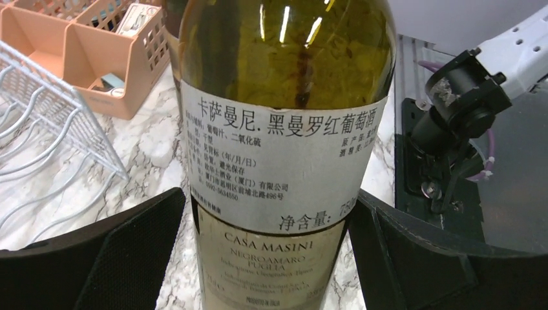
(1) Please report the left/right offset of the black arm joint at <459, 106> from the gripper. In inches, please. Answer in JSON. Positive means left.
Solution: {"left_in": -8.9}
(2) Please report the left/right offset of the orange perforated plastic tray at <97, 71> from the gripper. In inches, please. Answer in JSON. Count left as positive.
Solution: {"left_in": 9.9}
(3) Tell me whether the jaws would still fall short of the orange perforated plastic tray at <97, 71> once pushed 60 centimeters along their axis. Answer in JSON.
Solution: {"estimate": false}
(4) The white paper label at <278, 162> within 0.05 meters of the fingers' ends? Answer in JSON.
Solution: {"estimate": false}
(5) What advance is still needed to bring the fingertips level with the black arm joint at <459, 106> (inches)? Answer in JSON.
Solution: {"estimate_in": 6.9}
